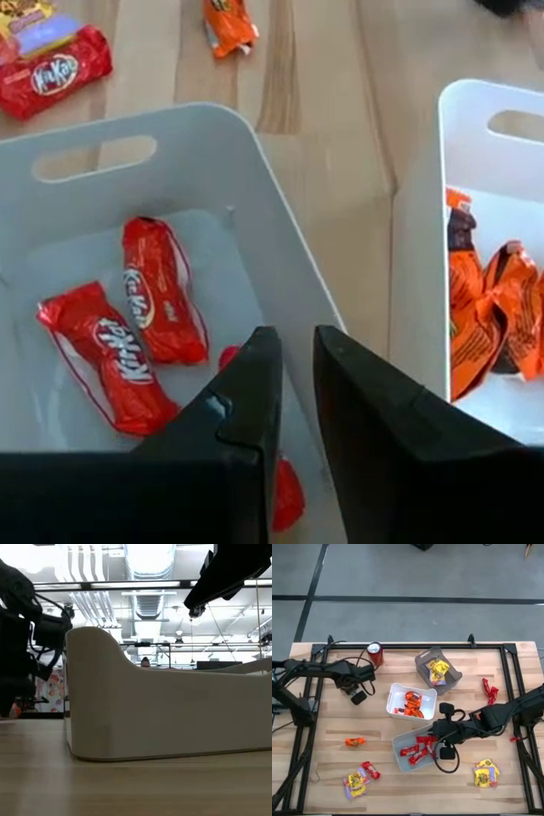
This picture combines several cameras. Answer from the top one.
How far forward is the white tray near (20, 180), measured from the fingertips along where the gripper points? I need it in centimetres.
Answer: Still 12.6 centimetres.
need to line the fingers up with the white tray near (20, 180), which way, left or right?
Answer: Going by the photo, left.
